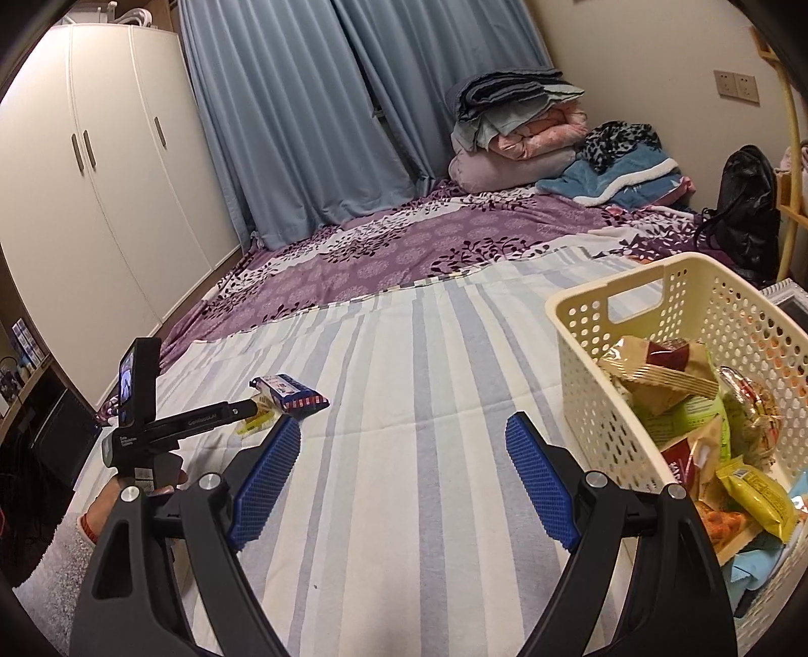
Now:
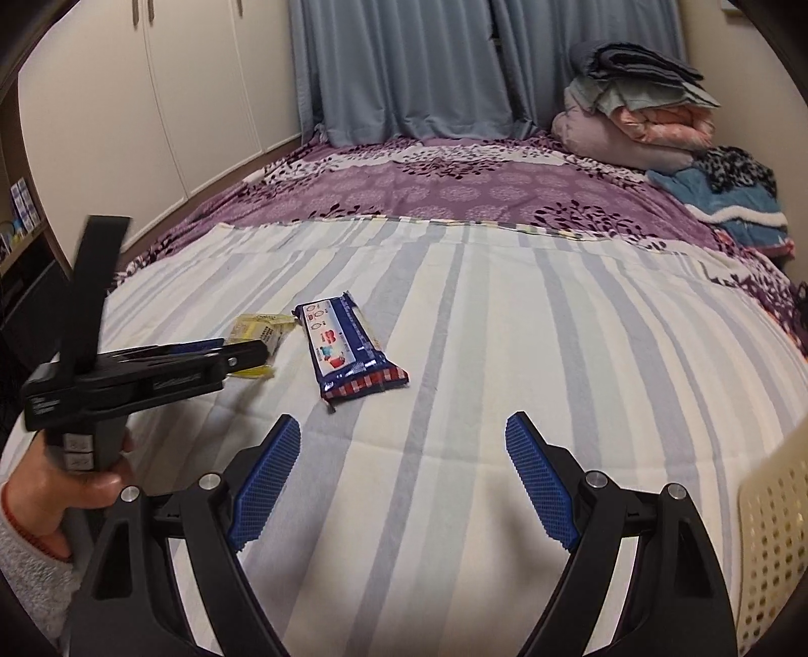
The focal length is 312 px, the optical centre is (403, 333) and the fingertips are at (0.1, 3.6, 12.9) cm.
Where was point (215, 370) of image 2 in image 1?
[224, 410]
